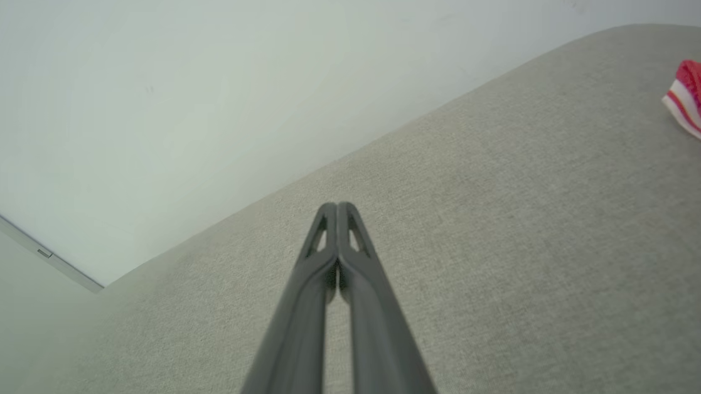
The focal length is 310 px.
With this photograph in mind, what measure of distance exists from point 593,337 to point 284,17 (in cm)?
58.5

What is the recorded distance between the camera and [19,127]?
629mm

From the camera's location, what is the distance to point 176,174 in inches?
27.48

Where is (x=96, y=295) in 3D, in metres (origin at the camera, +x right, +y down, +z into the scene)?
(-0.545, 0.213, 0.616)

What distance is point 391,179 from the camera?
0.34m

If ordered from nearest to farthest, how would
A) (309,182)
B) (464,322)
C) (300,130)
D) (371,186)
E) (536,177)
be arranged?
1. (464,322)
2. (536,177)
3. (371,186)
4. (309,182)
5. (300,130)

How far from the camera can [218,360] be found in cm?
25.6

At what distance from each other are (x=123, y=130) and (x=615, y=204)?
810 millimetres

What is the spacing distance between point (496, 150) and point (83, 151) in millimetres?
845

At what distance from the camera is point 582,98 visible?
286mm

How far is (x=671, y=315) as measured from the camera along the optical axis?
14.3 cm

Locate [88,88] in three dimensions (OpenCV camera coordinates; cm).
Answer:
(-54.2, -22.4, 58.8)

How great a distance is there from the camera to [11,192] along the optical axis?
724 mm

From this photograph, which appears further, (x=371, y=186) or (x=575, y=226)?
(x=371, y=186)

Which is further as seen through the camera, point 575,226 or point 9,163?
point 9,163

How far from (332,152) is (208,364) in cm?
47.9

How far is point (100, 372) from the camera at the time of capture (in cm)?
33.6

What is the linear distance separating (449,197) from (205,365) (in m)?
0.26

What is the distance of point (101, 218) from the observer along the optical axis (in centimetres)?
77.6

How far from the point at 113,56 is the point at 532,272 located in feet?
2.46

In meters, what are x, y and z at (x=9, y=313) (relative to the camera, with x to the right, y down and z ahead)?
(-0.882, 0.303, 0.707)

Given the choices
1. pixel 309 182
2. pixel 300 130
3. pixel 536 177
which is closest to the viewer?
pixel 536 177

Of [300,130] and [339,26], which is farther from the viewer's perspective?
[300,130]
